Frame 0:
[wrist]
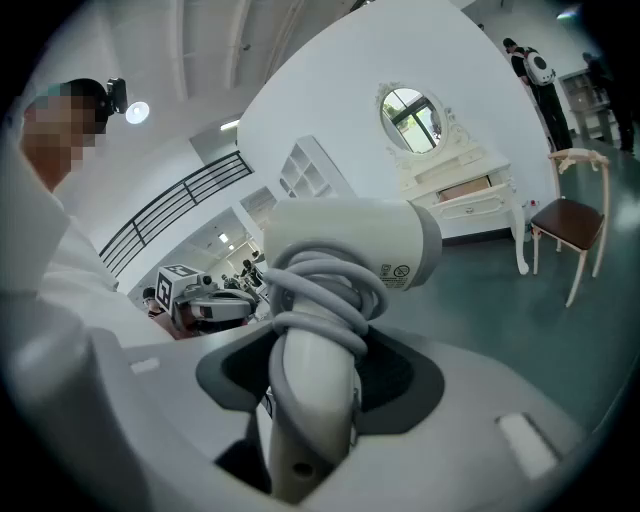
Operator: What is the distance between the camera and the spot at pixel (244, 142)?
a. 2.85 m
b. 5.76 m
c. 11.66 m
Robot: a. 2.85 m
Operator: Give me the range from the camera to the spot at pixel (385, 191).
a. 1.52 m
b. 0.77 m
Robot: a. 1.52 m
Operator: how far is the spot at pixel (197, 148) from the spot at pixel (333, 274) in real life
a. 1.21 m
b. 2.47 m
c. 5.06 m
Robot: c. 5.06 m
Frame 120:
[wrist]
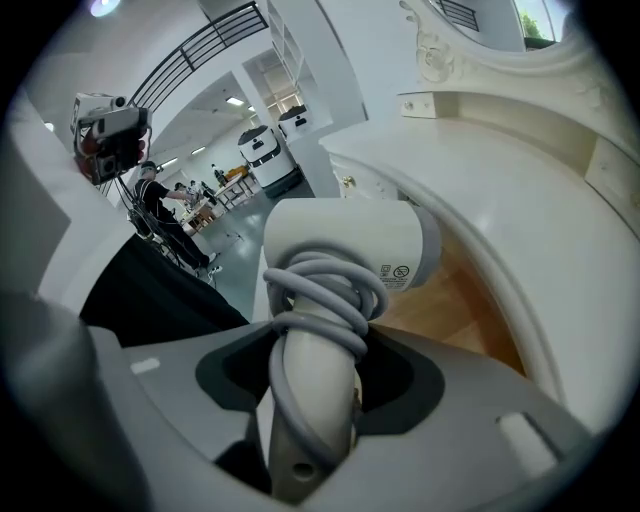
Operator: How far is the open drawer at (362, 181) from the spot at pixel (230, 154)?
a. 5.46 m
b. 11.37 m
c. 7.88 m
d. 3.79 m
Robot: a. 5.46 m
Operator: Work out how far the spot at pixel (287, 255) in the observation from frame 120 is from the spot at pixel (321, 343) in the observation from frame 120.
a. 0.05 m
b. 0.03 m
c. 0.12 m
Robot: a. 0.05 m
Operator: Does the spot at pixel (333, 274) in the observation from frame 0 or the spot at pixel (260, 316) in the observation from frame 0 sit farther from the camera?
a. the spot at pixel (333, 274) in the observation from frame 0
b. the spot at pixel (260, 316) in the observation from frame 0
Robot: b. the spot at pixel (260, 316) in the observation from frame 0
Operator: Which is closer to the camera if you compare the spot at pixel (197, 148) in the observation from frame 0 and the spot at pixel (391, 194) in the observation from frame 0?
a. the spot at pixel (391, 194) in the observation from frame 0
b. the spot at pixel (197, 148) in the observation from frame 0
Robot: a. the spot at pixel (391, 194) in the observation from frame 0
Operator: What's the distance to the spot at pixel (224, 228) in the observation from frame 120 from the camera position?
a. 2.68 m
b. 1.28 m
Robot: a. 2.68 m
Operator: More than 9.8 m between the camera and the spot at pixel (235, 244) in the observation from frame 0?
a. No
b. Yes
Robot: a. No
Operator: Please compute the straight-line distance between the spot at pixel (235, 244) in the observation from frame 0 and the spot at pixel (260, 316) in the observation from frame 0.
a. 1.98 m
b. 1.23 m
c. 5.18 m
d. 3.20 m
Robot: d. 3.20 m
